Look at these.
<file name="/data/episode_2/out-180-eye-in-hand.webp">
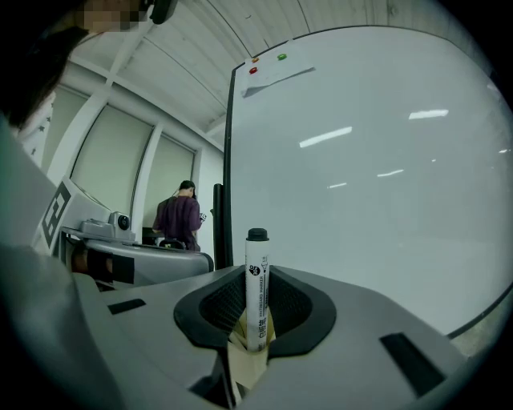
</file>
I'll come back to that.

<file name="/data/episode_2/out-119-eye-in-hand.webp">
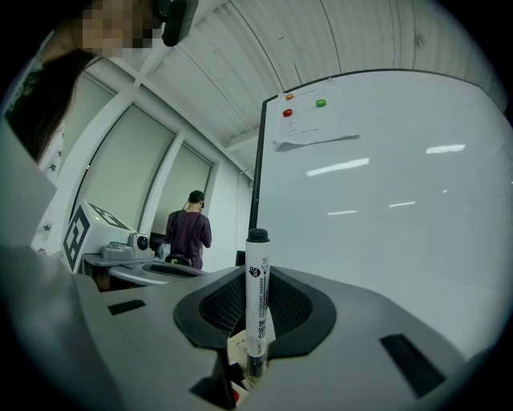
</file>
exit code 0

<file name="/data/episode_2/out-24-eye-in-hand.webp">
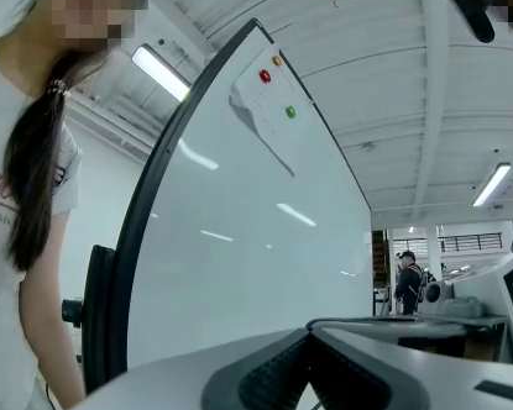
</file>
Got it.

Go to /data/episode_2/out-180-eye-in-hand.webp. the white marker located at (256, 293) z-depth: 8 centimeters.
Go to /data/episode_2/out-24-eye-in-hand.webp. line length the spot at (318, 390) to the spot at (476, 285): 14 centimeters.
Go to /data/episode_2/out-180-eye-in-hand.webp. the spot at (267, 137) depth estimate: 21 centimeters.
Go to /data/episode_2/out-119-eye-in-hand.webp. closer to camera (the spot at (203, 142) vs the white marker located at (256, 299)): The white marker located at (256, 299).
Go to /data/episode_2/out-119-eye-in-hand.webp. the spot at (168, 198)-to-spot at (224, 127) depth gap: 23 centimeters.
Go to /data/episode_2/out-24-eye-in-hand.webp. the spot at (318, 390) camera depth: 7 centimeters.
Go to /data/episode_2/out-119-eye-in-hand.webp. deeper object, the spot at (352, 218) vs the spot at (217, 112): The spot at (217, 112).
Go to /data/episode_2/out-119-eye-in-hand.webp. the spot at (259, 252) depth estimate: 8 centimeters.
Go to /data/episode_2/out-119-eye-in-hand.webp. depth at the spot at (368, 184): 13 centimeters.
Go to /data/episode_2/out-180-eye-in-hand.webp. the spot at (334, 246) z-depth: 14 centimeters.
